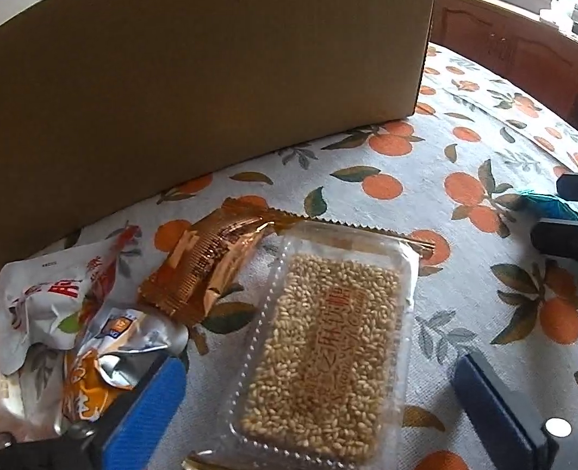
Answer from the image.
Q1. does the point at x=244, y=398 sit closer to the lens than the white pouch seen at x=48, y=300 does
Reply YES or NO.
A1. YES.

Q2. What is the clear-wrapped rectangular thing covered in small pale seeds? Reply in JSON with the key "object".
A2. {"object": "packaged sesame snack"}

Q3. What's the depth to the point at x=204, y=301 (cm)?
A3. 11.6 centimetres.

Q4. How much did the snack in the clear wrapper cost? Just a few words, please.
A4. Can't tell from the photo

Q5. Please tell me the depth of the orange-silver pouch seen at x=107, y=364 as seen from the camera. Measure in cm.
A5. 9.8 centimetres.

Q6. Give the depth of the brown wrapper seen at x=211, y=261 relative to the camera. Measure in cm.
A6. 12.3 centimetres.

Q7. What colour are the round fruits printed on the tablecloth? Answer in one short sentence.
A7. The printed fruits are orange.

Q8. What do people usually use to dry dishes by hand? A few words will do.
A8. A tea towel

